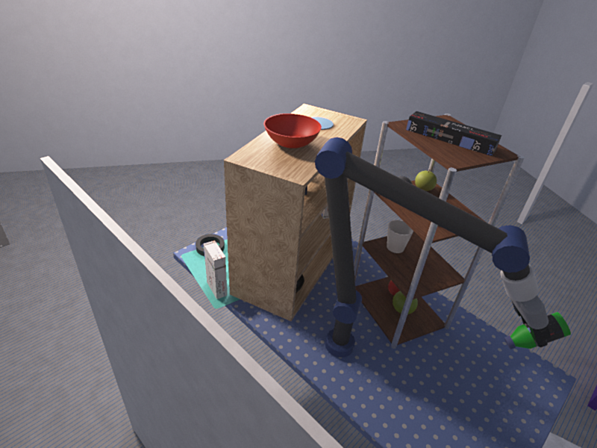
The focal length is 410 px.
Operator: How much distance separates the camera from the bottle at (528, 340)?
Robot: 0.97m
Operator: What's the range from the camera to the cup at (397, 240)?
Robot: 1.26m
Operator: From this vantage point, how far off is the bowl at (292, 128)?
Robot: 1.24m
Operator: Of the spot at (83, 399) and the spot at (432, 251), which has the smaller depth?
Robot: the spot at (432, 251)
Operator: Checking: how far is the spot at (339, 357) from my camera right now?
Robot: 1.22m
